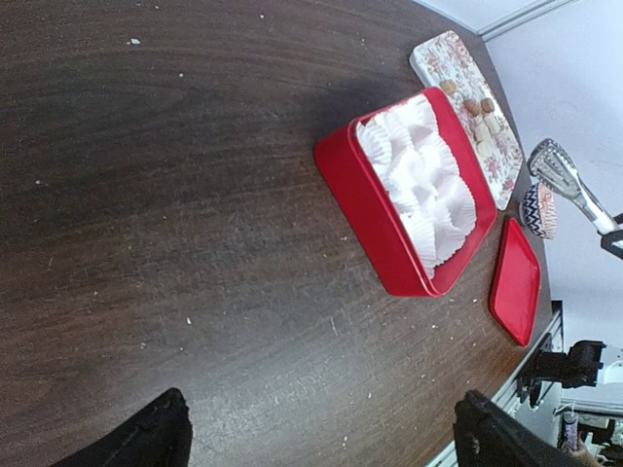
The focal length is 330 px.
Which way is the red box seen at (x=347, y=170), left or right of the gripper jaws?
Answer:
From what I can see, right.
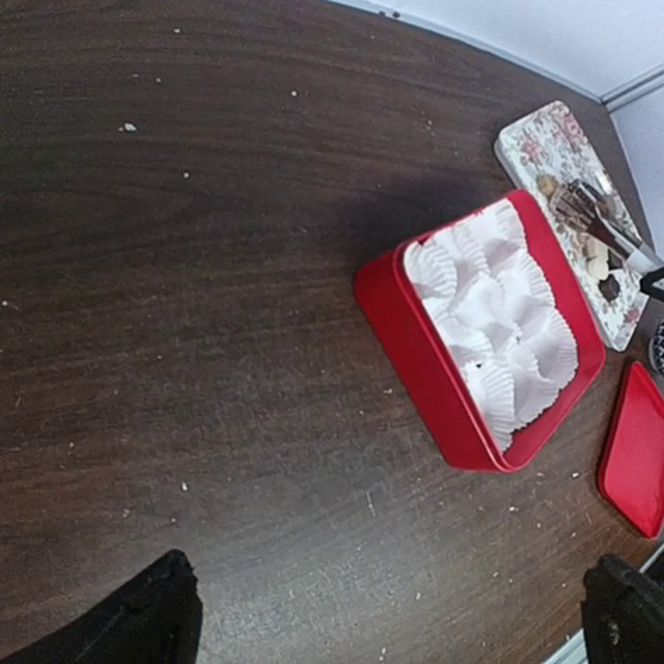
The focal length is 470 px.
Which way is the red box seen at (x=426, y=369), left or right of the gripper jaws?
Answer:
From what I can see, right.
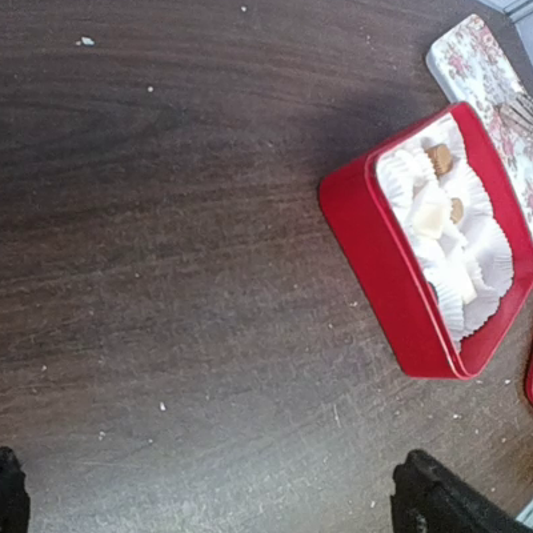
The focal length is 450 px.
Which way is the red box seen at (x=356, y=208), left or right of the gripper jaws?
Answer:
From what I can see, right.
